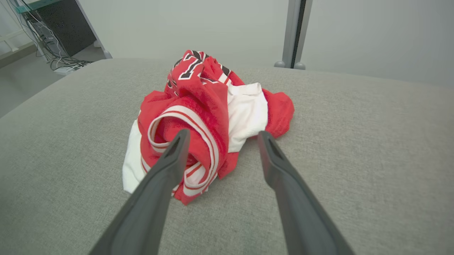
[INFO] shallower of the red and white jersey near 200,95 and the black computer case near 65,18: the red and white jersey
